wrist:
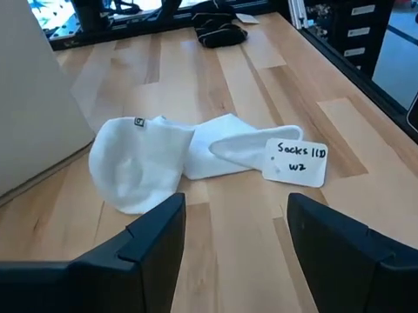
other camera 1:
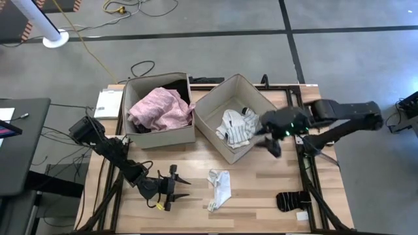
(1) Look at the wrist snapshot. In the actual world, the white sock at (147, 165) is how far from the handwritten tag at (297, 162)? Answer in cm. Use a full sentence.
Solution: The 3D distance between the white sock at (147, 165) and the handwritten tag at (297, 162) comes to 11.9 centimetres.
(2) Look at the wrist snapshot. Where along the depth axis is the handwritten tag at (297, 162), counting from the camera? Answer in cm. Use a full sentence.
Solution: Along the camera's viewing axis, the handwritten tag at (297, 162) is 22.3 centimetres out.
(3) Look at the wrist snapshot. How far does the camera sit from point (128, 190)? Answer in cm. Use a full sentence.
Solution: Measured from the camera, point (128, 190) is 22.1 centimetres away.
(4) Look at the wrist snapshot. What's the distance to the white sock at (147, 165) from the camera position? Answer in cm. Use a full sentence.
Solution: Looking through the camera, the white sock at (147, 165) is about 22.4 centimetres away.
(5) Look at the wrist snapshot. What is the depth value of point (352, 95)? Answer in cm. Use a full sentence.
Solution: The distance from the camera to point (352, 95) is 30.4 centimetres.
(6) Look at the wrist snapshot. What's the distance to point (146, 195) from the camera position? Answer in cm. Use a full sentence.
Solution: From the lens, point (146, 195) is about 22.8 centimetres away.
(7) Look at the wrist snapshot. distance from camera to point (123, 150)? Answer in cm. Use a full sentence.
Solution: The z-distance from the camera to point (123, 150) is 21.4 centimetres.
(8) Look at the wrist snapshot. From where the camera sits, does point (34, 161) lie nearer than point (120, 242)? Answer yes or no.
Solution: no
